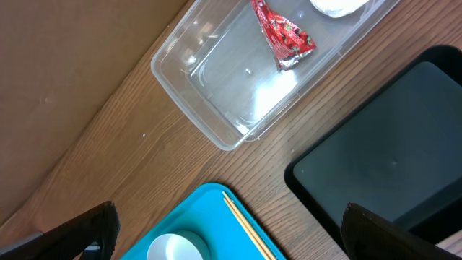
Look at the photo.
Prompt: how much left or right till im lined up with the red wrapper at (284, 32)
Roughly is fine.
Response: Roughly 86 millimetres right.

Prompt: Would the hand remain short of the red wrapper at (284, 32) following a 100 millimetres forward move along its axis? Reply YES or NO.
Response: YES.

